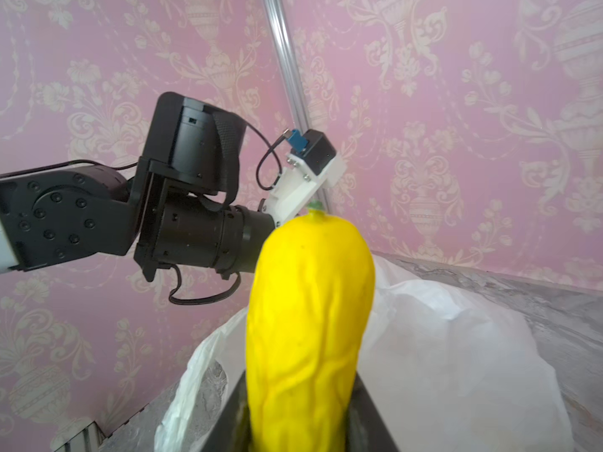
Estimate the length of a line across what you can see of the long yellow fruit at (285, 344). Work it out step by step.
Real size ≈ 2.9 cm
Edges: (246, 337), (358, 357)
Size in the image = √((358 − 246)² + (357 − 337)²) = 114 px
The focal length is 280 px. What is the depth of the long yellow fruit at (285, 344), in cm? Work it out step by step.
Depth = focal length × real size ÷ size in the image = 280 × 2.9 ÷ 114 = 7.1 cm
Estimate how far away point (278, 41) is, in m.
0.775
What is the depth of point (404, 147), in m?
0.670
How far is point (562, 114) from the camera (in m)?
0.456
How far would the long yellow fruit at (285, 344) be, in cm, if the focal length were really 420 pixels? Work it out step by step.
Depth = focal length × real size ÷ size in the image = 420 × 2.9 ÷ 114 = 10.7 cm
